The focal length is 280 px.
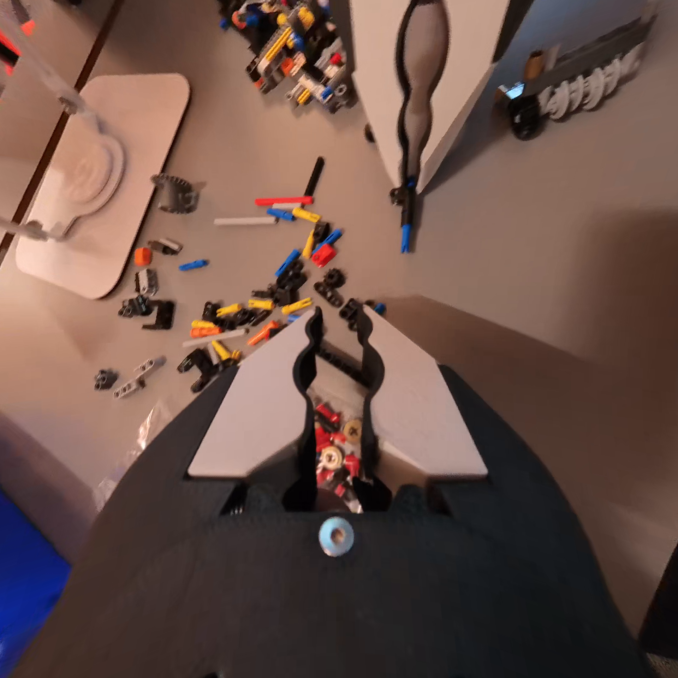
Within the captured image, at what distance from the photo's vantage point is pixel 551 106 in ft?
0.503

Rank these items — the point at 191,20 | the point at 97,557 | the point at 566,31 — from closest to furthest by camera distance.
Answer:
the point at 97,557, the point at 566,31, the point at 191,20

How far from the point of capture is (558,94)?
0.149 metres

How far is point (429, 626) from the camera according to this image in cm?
4.0

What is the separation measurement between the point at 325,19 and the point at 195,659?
31.7cm

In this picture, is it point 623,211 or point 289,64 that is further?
point 289,64

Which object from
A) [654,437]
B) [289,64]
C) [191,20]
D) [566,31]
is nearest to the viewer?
[654,437]

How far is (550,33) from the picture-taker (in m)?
0.172

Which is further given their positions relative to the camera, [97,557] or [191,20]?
[191,20]

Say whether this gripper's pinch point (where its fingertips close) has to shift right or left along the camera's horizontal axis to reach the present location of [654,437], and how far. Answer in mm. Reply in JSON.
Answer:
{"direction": "right", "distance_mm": 144}

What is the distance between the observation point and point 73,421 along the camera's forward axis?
0.246 meters

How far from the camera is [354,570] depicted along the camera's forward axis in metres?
0.045

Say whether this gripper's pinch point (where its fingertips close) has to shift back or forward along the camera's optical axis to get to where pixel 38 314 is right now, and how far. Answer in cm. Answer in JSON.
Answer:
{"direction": "forward", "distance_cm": 13.2}

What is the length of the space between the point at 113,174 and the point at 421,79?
0.279 m

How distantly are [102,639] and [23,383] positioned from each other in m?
0.359

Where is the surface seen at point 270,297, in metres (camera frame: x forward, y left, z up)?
(0.200, 0.048, 0.029)

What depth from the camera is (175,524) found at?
0.054 meters

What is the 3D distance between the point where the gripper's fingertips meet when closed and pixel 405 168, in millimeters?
90

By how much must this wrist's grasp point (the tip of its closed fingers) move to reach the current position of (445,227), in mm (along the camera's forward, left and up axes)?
(22, -65, 52)

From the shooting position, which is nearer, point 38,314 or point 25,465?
point 25,465

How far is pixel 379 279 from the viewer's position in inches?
7.16

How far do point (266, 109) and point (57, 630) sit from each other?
30.1 centimetres

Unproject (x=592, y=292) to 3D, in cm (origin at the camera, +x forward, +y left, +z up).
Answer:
(14.6, -13.0, 2.4)

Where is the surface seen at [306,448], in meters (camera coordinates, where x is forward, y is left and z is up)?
(0.071, 0.008, -0.027)

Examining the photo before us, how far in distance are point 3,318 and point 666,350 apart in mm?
536

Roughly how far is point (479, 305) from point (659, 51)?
0.164 meters

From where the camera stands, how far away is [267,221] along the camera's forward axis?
211 mm
